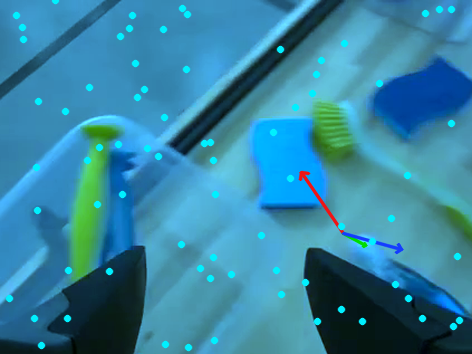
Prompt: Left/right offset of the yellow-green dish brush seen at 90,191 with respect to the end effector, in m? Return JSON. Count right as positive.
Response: {"right_m": -0.085}

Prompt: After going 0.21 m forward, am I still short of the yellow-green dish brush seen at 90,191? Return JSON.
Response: {"value": false}

